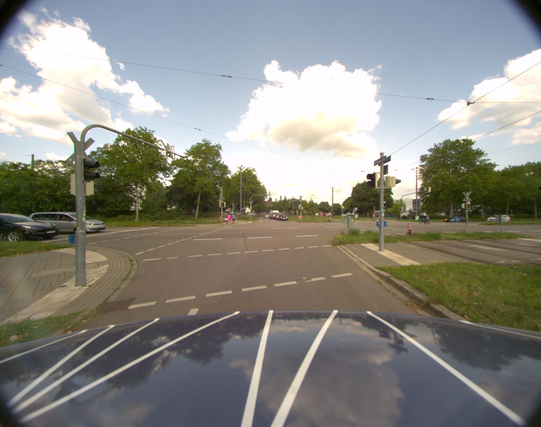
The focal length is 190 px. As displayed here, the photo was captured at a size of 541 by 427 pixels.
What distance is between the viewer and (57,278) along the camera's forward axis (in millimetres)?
5230

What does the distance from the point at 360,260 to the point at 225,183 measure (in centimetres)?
3218

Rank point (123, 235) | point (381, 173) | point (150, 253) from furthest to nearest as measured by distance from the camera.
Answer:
1. point (123, 235)
2. point (150, 253)
3. point (381, 173)

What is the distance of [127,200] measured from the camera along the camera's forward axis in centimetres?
3169

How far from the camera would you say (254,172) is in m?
48.3

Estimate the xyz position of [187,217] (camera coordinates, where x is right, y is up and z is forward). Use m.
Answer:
(-16.44, -0.28, 37.01)

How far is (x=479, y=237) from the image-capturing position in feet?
37.0

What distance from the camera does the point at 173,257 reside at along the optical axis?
7.49 meters

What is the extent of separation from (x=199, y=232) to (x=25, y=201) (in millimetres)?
29576

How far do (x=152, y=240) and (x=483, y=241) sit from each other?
62.4ft

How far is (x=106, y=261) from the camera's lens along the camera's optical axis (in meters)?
6.87

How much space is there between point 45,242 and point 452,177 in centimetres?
5881

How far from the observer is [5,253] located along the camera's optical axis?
7541 millimetres

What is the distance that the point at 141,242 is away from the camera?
10.9 meters

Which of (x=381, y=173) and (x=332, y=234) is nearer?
(x=381, y=173)

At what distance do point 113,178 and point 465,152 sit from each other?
6861cm

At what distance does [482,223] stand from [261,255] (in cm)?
3462

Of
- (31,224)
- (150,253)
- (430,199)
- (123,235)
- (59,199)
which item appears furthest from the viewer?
(430,199)

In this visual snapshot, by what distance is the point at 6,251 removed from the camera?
25.5ft

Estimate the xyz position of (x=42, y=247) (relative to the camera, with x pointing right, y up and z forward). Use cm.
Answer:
(-1070, -147, 889)

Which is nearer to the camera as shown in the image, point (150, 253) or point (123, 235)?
point (150, 253)

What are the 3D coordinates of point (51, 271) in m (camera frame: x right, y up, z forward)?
(-6.69, -1.70, 5.78)
